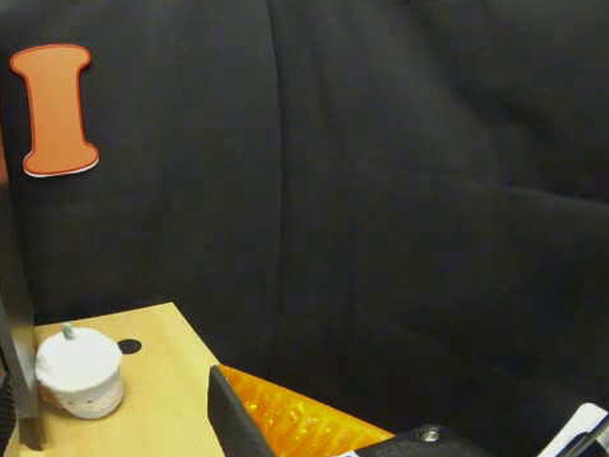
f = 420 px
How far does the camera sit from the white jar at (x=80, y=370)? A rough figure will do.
19 inches.
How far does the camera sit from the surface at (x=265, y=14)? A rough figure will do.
39 inches.
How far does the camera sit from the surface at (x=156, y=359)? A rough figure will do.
29 inches.
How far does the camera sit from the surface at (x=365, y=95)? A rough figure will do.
35 inches.
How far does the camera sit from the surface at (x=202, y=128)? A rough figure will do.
38 inches.
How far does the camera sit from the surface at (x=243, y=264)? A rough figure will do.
44 inches.
